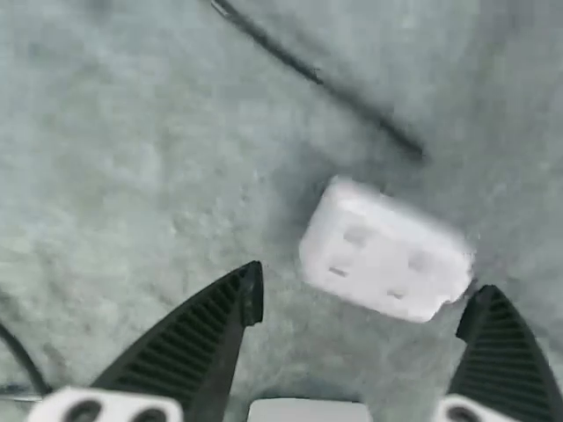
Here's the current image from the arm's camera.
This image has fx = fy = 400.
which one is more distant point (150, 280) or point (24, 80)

Point (150, 280).

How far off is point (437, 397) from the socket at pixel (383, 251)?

0.083 m.

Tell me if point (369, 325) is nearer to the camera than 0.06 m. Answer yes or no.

No.

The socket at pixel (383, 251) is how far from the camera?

0.120 m.

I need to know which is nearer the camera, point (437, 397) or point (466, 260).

Point (466, 260).

